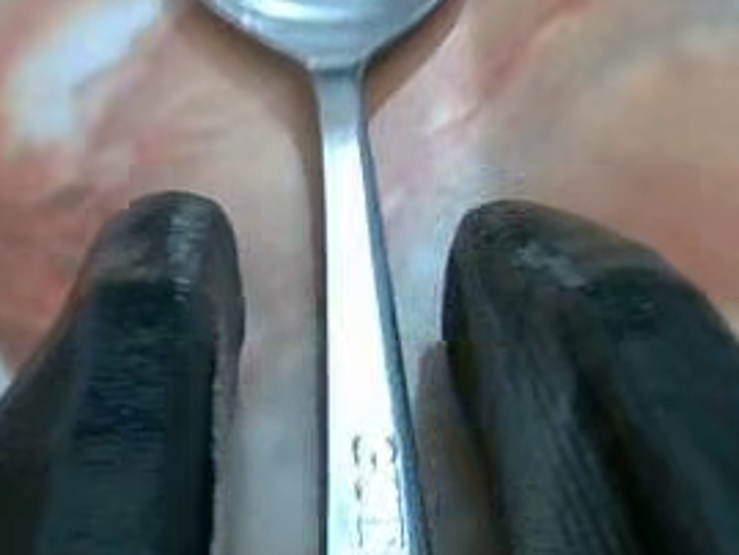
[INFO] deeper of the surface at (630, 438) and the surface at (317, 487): surface at (317, 487)
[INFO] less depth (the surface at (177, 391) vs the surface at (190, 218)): surface at (177, 391)
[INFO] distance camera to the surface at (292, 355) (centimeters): 11
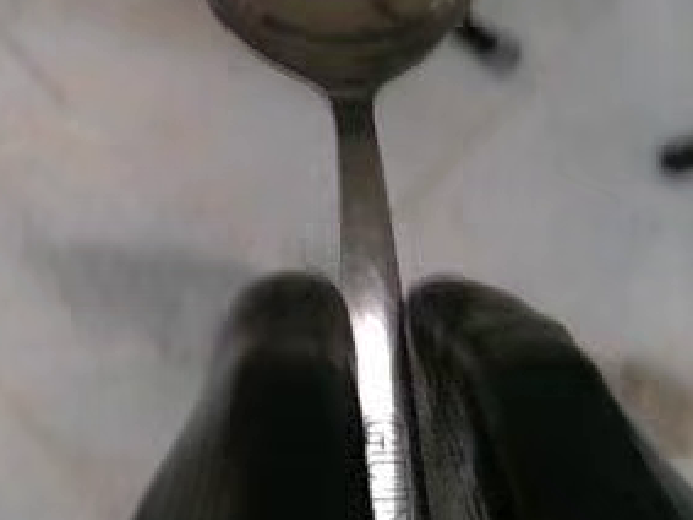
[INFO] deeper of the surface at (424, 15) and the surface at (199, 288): surface at (199, 288)
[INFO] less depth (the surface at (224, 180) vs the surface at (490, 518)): surface at (490, 518)
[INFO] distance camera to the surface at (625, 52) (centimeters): 81
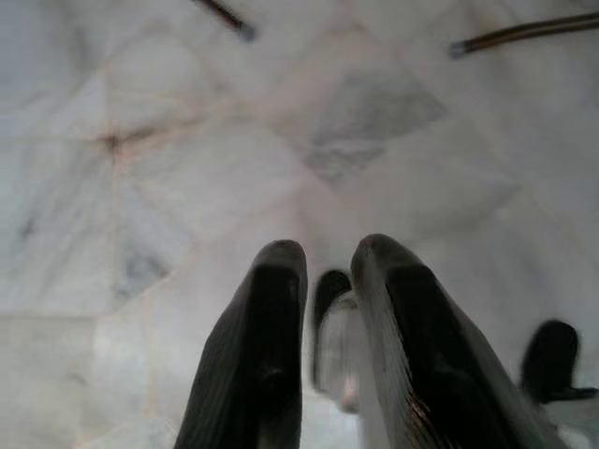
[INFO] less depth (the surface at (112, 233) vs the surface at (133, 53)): surface at (112, 233)
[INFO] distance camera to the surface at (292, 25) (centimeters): 73
